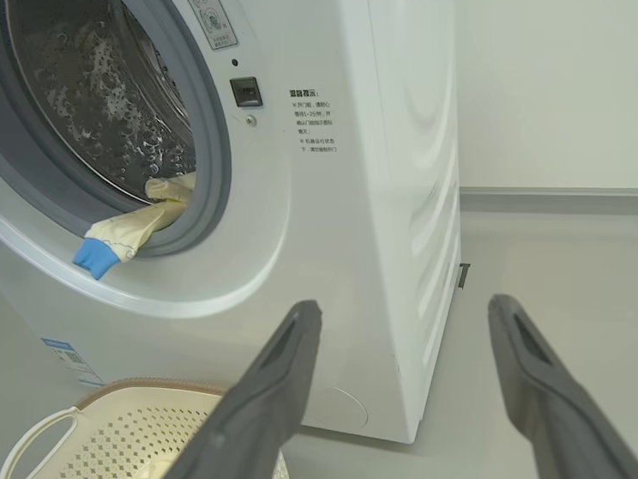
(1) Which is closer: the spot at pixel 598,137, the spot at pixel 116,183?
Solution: The spot at pixel 116,183.
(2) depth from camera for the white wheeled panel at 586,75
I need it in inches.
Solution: 29.8 inches.
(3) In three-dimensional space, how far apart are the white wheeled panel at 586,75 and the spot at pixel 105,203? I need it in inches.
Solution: 32.8 inches.
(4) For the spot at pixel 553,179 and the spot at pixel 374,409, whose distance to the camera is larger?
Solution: The spot at pixel 553,179.
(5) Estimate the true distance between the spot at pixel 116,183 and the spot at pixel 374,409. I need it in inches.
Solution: 17.1 inches.
